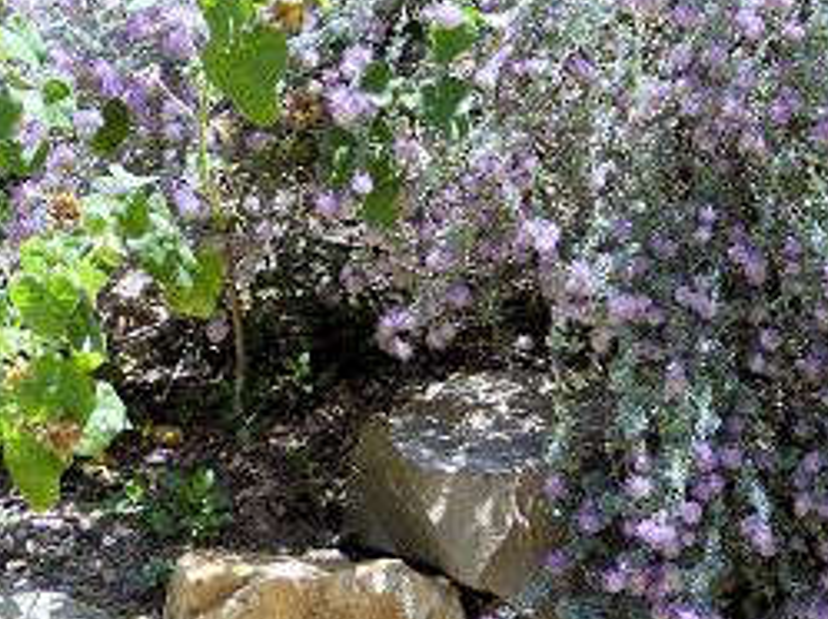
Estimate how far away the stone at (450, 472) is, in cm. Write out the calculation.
Edge pixels: (477, 373), (477, 593)
Actual size ≈ 29.9 cm
Size in pixels = 593 - 373 = 220 px
Focal length ≈ 2260 px
Depth = focal length · actual size / size in pixels = 2260 · 29.9 / 220 = 307.2 cm
